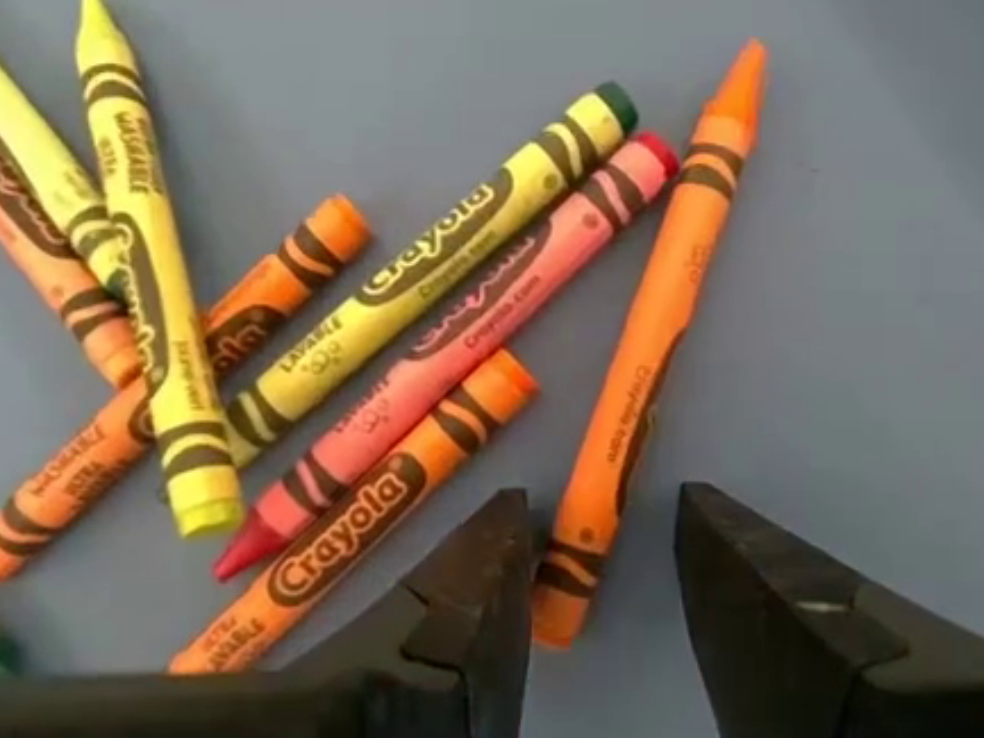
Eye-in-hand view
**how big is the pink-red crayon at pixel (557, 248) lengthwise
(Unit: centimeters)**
9.1 centimeters.

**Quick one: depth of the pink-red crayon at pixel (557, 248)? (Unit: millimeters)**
108 millimeters.

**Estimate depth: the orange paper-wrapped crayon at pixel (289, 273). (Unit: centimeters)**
11.0 centimeters.

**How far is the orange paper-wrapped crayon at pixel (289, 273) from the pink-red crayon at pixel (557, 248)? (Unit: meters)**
0.040 meters.

